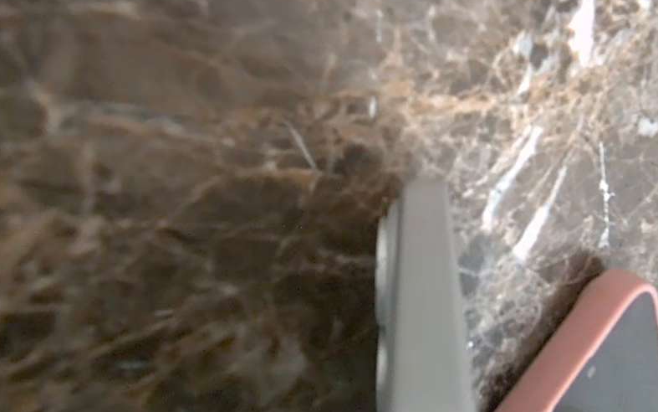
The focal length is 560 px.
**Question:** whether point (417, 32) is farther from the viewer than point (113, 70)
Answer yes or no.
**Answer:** Yes

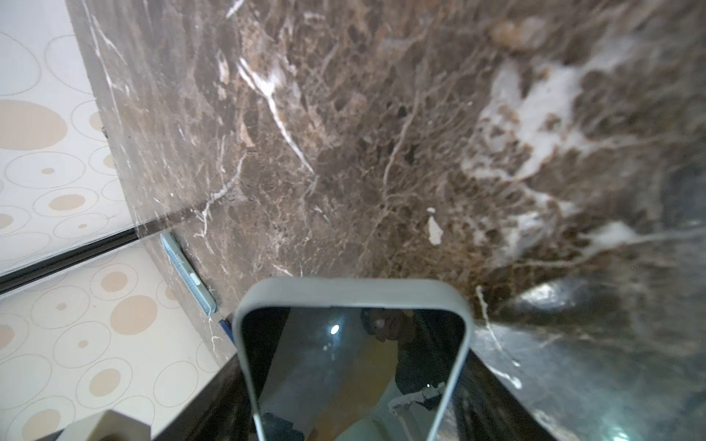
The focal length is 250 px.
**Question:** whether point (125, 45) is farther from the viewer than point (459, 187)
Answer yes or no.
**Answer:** Yes

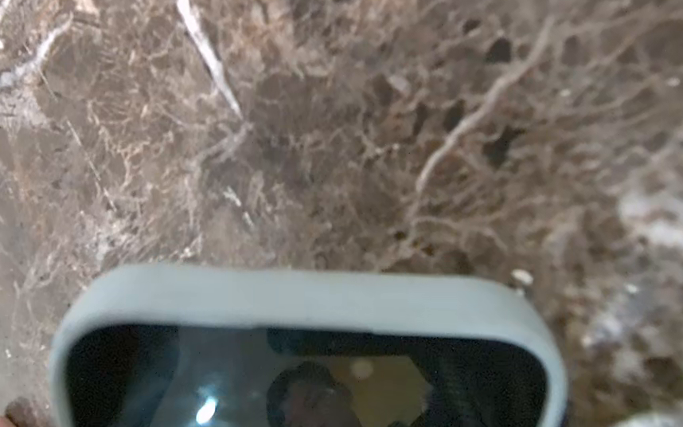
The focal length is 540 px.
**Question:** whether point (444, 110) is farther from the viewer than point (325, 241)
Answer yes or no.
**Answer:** No

